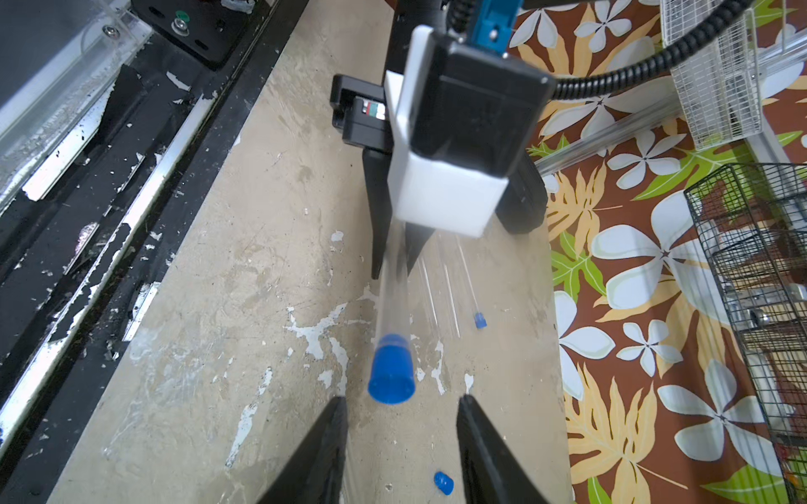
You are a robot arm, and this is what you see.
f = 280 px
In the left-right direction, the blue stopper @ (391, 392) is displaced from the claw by 0.004 meters to the left.
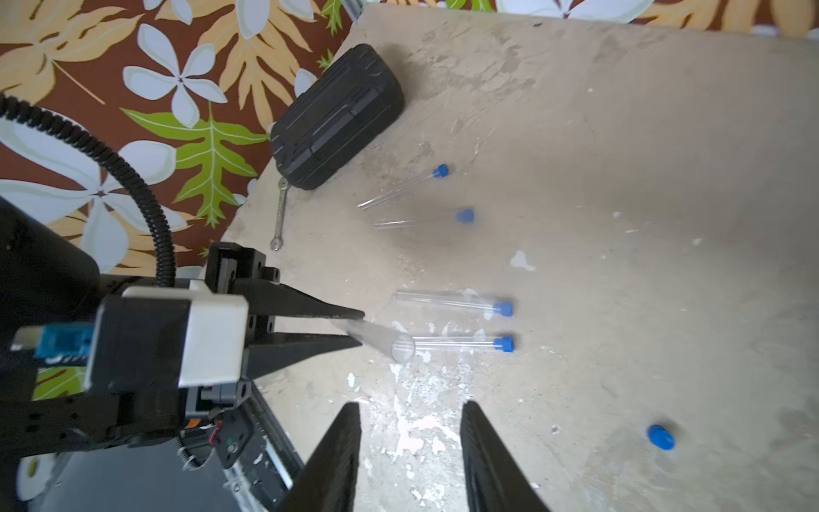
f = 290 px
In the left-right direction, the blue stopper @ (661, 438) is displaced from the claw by 0.217 meters to the right.
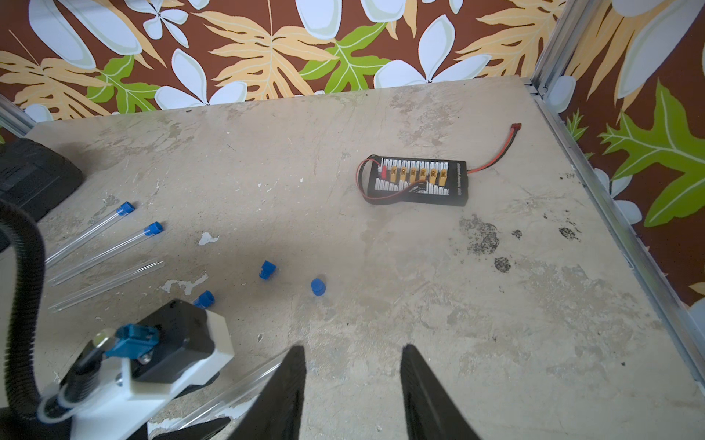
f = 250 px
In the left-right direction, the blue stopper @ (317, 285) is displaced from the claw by 0.042 meters to the left.
